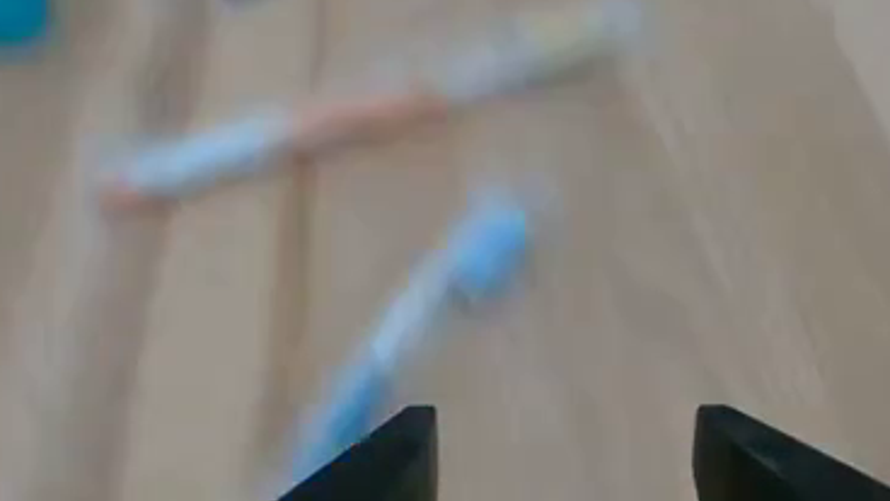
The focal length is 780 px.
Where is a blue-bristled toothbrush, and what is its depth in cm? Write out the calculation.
Position in the image: (467, 272)
Edge pixels: (290, 464), (523, 209)
Apparent size = √((523 − 290)² + (464 − 209)²) = 345 px
Actual size ≈ 9.8 cm
Depth = focal length × actual size ÷ apparent size = 780 × 9.8 ÷ 345 = 22.2 cm
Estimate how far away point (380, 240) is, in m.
0.24
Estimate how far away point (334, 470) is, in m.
0.08
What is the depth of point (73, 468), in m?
0.21
